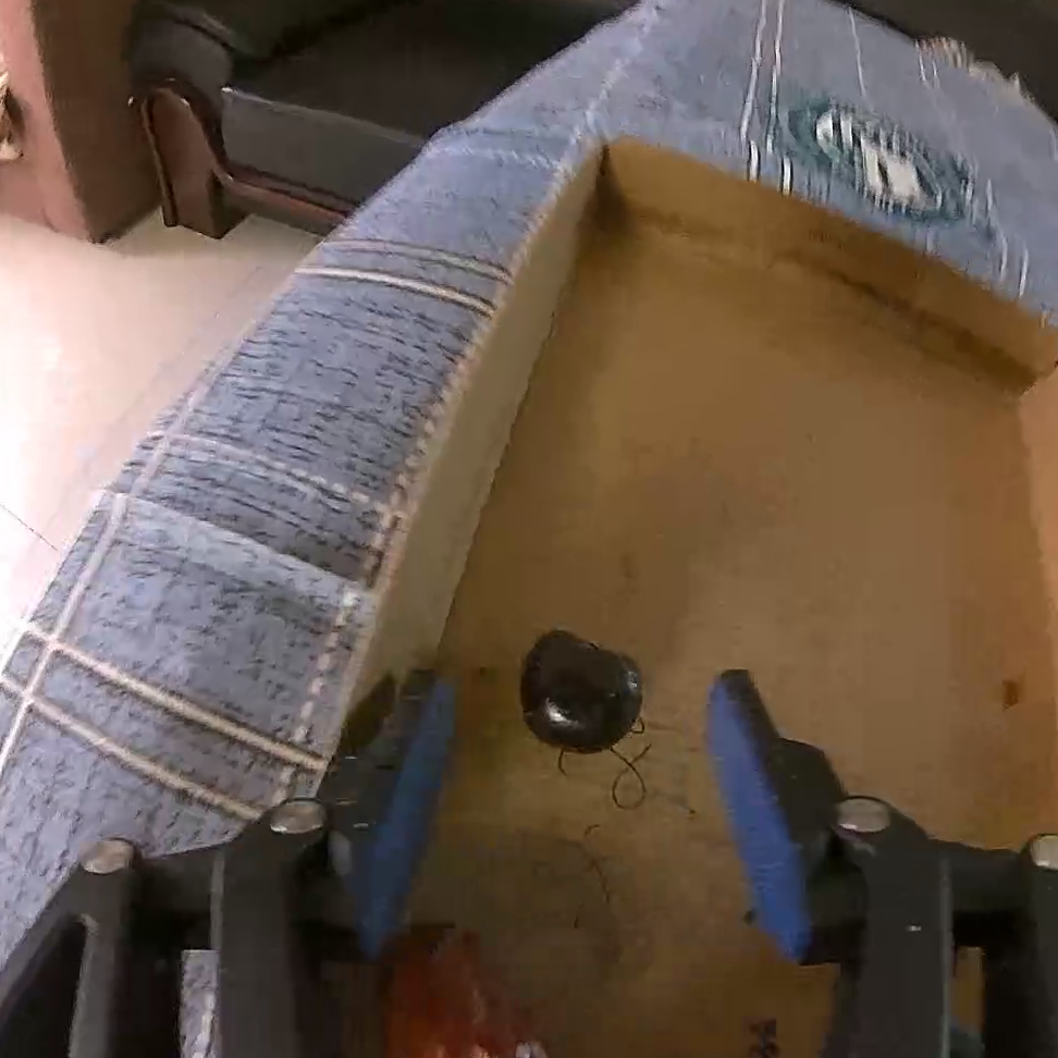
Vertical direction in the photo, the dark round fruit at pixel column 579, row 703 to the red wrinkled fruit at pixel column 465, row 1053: down.
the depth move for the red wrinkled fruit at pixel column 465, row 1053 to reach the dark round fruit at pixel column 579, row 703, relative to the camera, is farther
